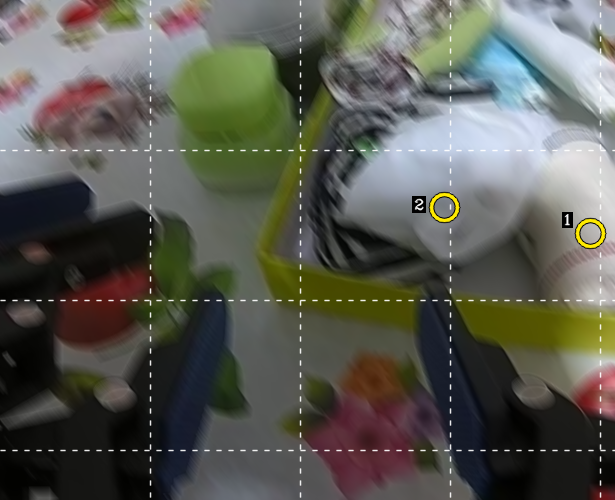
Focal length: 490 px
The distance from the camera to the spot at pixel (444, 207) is 156 millimetres.
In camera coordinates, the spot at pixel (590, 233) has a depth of 148 millimetres.
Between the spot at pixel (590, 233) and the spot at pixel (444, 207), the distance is 54 millimetres.
